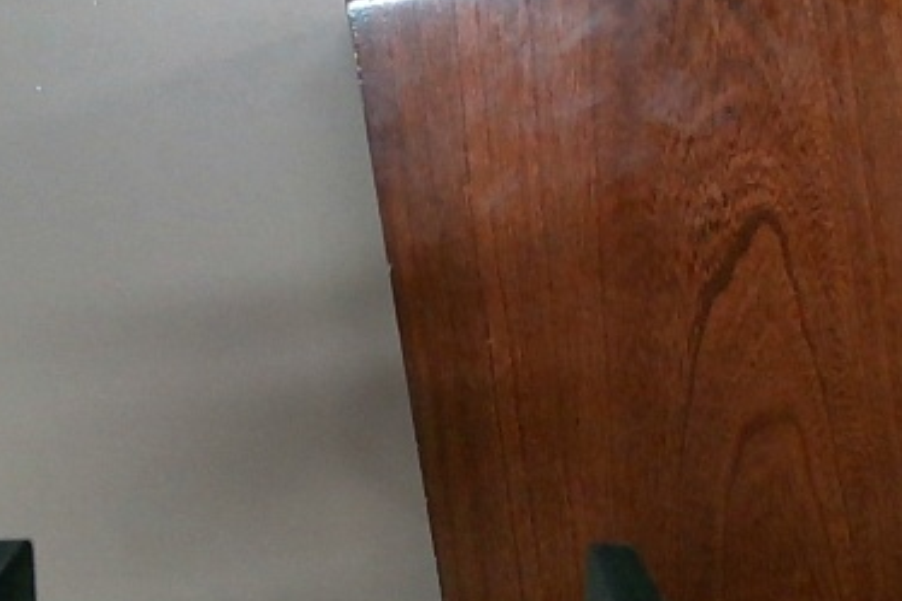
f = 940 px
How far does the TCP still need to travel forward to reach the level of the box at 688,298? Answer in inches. Approximately 9.0 inches
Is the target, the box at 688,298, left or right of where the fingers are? Right
